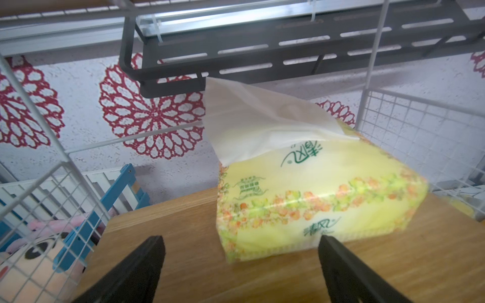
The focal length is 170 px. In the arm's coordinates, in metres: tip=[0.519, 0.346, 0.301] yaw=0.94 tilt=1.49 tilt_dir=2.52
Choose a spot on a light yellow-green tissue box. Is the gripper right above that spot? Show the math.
Light yellow-green tissue box: at (331, 193)
Spot straight below the gripper: (249, 281)
Gap right in the image: about 0.057 m
Gap up in the image: about 0.022 m
Image right, in the arm's axes = (cos(yaw), sin(yaw)) = (cos(0.94), sin(0.94)) = (0.590, 0.808)
Image up, in the arm's axes = (-sin(yaw), cos(yaw)) = (-0.808, 0.590)
Move = gap right * image right + gap up * image up = 0.057 * (0.590, 0.808) + 0.022 * (-0.808, 0.590) = (0.016, 0.059) m
Goal = tip + move = (0.519, 0.346) + (0.016, 0.059) = (0.535, 0.405) m
Distance to move = sqrt(0.016^2 + 0.059^2) = 0.061 m
Lined up (within 0.02 m)? 0.061 >= 0.02, so no
